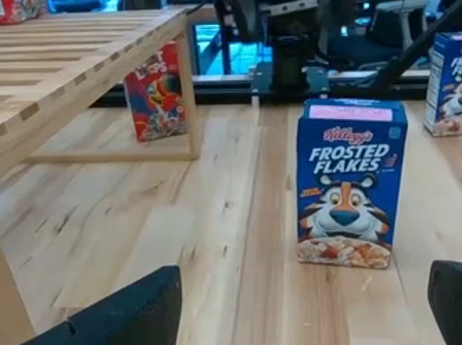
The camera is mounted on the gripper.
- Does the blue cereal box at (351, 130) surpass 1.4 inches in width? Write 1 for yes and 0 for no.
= 1
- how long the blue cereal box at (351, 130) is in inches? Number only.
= 5.2
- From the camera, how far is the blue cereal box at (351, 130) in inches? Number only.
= 12.4
